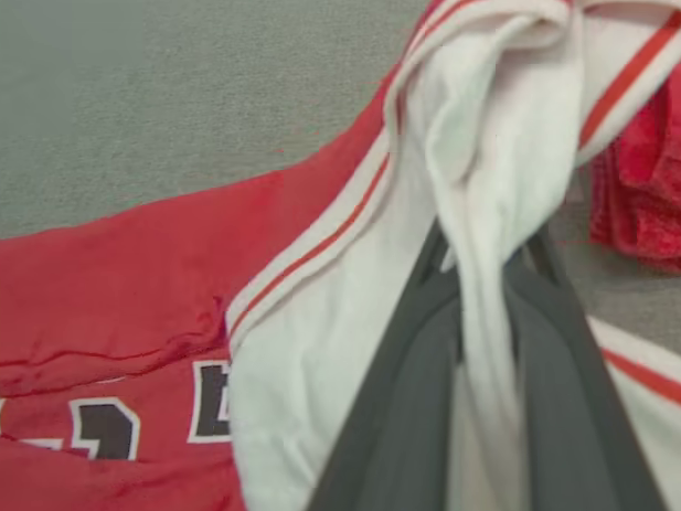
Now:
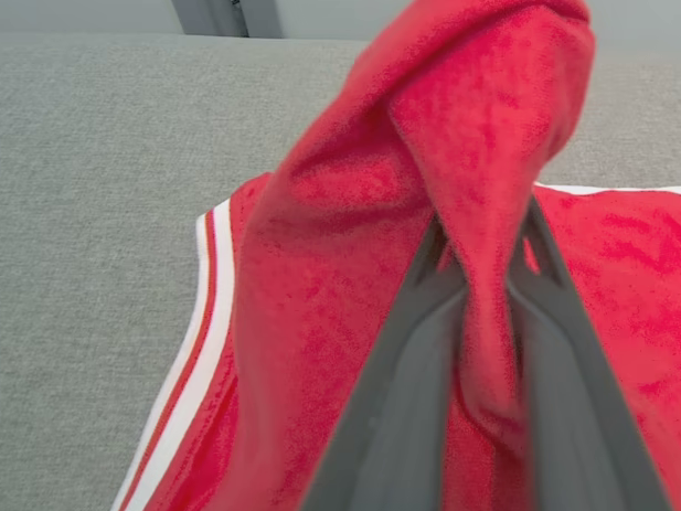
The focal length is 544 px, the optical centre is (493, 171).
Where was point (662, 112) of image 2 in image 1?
out of view
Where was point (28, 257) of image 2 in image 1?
[172, 116]
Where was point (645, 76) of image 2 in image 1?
out of view
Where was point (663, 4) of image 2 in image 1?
out of view
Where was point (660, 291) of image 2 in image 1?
out of view
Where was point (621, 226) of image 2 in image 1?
out of view
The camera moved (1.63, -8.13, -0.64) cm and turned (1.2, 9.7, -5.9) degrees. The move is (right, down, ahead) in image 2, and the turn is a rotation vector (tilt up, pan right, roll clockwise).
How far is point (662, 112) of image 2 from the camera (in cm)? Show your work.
In image 1: out of view, so can't triangulate
Depth by eye ≈ 37.3 cm
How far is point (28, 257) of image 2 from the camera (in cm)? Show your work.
In image 1: (172, 116)
Lens distortion: too large to triangulate
Depth by eye ≈ 24.7 cm
